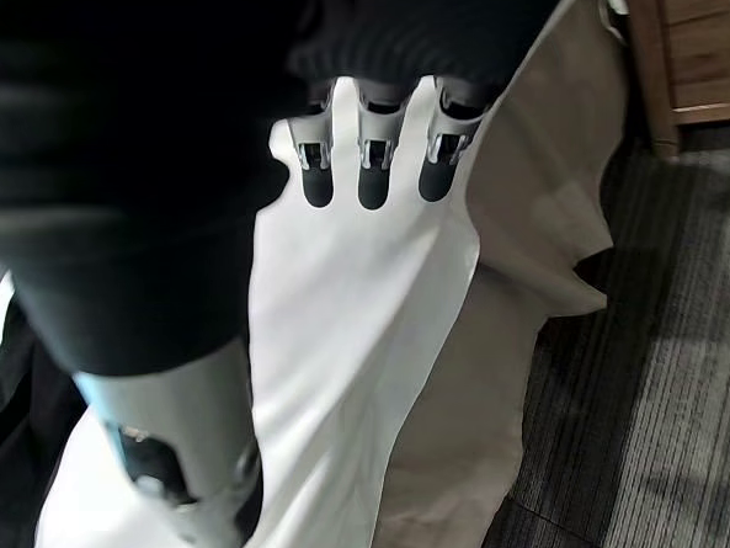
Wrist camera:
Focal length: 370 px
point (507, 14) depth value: 5.8 cm
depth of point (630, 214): 66.3 cm
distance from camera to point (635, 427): 56.5 cm
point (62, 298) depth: 4.8 cm
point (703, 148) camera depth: 64.1 cm
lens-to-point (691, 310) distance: 57.8 cm
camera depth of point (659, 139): 64.7 cm
